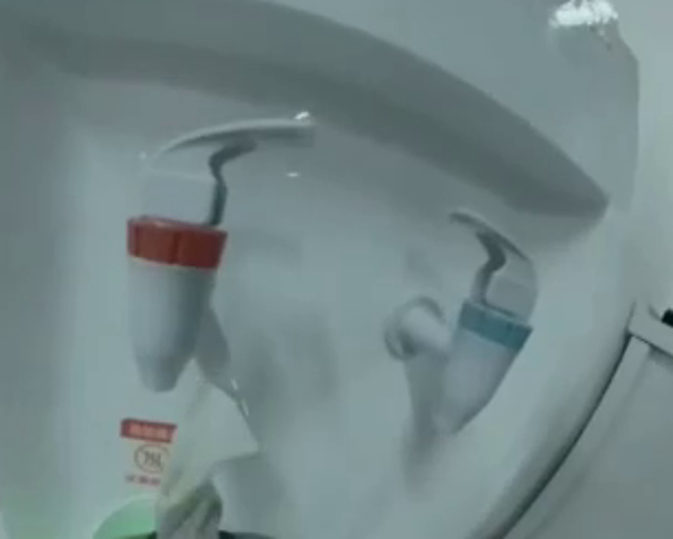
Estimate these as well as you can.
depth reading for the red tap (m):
0.070
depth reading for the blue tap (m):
0.116
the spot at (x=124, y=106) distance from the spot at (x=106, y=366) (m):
0.102
